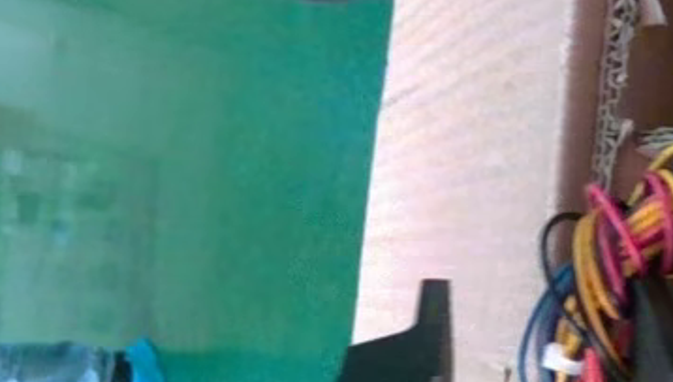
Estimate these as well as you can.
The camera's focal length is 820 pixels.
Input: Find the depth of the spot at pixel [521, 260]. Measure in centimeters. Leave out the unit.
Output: 19.8
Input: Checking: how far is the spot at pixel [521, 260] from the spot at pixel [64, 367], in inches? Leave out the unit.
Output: 88.8
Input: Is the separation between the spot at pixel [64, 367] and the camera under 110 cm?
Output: No.
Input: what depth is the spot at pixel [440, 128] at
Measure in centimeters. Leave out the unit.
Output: 25.2
